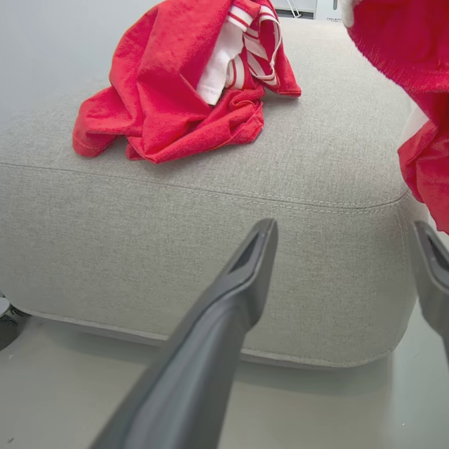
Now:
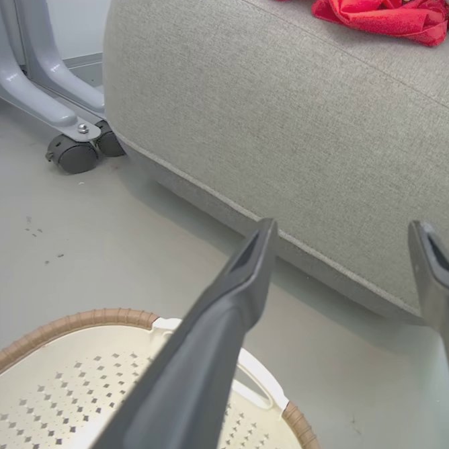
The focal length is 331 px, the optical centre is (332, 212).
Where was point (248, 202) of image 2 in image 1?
[155, 329]
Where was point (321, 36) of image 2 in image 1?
[141, 178]
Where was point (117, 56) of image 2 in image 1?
out of view
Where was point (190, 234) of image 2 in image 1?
[128, 364]
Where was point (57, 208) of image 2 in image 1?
out of view
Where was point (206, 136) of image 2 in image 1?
[88, 291]
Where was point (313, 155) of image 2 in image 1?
[182, 280]
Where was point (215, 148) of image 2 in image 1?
[101, 298]
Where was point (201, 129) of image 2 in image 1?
[81, 287]
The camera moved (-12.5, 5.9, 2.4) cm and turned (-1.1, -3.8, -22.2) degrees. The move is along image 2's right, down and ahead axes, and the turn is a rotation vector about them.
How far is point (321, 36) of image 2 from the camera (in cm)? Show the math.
Same point in image 1: (141, 178)
Lens distortion: small
Without the rotation = (141, 178) rotated by (1.1, 3.8, 22.2) degrees = (195, 109)
Disparity in x = 195 - 321 = -126 px
Pixels from centre = 195 - 332 = -137 px
Depth = (focal length * move right - pixels from centre * move ahead) / disparity = (331 * (-12.5) - (-137) * 2.4) / (-126) = (-4137.5 - (-328.8)) / (-126) = -3808.7 / (-126) = 30.2 cm
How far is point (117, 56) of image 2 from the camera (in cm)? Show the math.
Same point in image 1: out of view, so can't triangulate
Depth: about 35.9 cm
